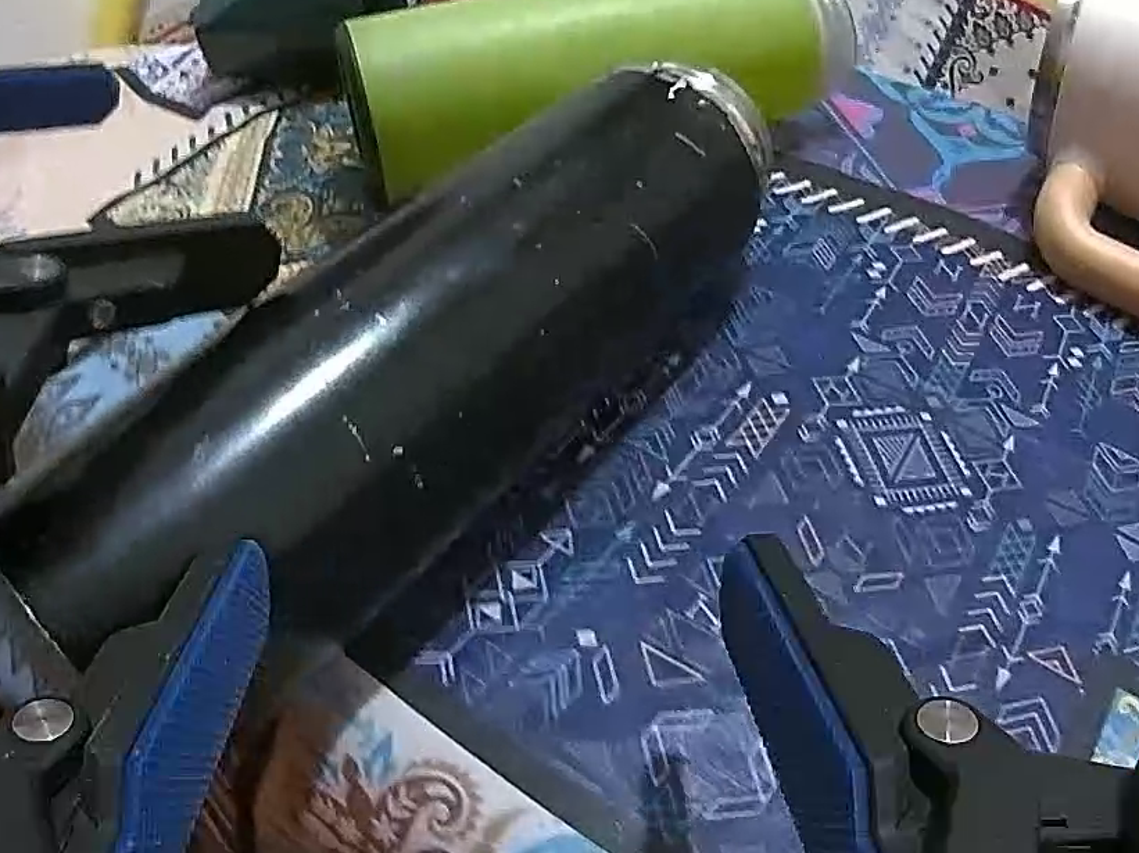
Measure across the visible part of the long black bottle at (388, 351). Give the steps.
Actual size ≈ 5.5 cm
Edges: (323, 265), (501, 502)
Size in the image = √((501 − 323)² + (502 − 265)²) = 296 px
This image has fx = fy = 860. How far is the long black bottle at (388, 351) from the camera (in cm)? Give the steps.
Depth = focal length × actual size / size in the image = 860 × 5.5 / 296 = 16.0 cm
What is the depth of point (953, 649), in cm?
14.4
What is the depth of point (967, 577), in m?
0.16
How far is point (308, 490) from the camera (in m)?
0.13
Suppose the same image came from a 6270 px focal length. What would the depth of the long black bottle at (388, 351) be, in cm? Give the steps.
Depth = focal length × actual size / size in the image = 6270 × 5.5 / 296 = 116.5 cm
